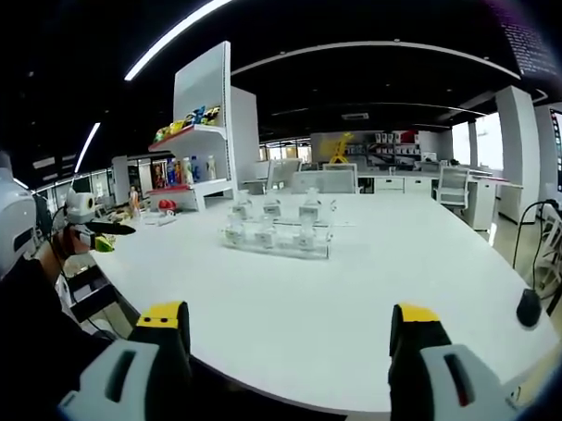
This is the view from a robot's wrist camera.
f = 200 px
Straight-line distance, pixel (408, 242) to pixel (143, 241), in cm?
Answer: 97.9 centimeters
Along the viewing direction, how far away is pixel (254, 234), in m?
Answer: 0.536 meters
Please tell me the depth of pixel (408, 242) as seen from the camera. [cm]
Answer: 46.2 centimeters
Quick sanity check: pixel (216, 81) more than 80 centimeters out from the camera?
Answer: yes
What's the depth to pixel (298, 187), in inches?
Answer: 55.9 inches
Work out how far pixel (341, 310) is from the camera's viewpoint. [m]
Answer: 0.276 meters
